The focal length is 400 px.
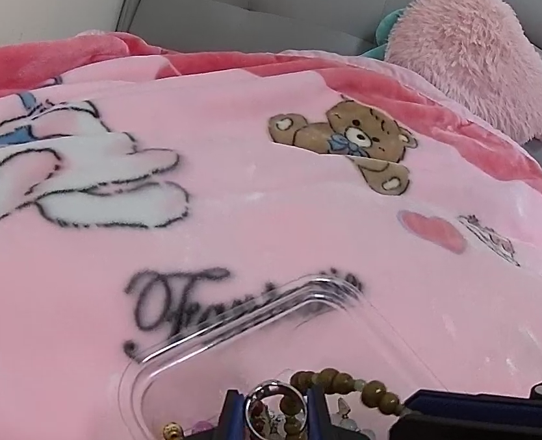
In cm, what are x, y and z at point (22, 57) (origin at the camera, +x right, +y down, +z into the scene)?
(-33.2, -24.3, 43.9)

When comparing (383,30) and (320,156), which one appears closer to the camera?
(320,156)

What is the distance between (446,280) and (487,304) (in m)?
0.044

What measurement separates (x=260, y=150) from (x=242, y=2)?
627mm

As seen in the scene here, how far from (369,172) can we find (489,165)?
300mm

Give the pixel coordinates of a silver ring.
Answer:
[269,391]

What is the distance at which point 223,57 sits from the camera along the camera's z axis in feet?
2.062

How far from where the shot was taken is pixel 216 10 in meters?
0.865

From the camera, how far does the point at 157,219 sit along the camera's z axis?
0.849 feet

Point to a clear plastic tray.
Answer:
(221, 339)

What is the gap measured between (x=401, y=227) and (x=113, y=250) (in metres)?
0.260

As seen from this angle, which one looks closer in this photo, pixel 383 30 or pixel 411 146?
pixel 411 146

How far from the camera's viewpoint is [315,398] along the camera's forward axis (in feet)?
0.349

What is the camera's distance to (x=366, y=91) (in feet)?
1.987

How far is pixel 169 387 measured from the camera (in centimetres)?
17.2

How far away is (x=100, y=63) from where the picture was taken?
538 millimetres

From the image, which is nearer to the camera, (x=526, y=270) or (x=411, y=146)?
(x=526, y=270)

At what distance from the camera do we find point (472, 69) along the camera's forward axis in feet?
2.248

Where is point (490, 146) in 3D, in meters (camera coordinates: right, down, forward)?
(0.391, -0.152, 0.642)
